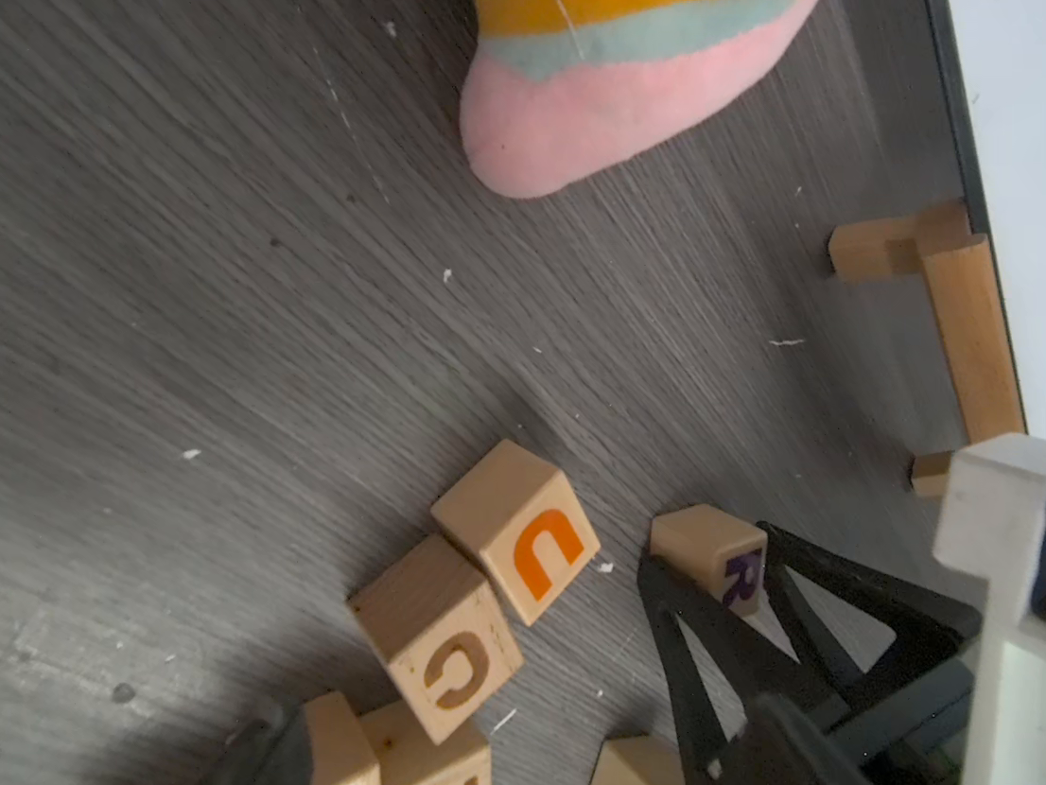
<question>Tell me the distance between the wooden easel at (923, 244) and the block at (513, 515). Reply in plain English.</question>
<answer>It comes to 0.18 m.</answer>
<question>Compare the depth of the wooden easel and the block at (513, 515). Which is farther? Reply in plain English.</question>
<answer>The wooden easel, by depth.</answer>
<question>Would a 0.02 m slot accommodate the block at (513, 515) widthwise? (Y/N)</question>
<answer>N.</answer>
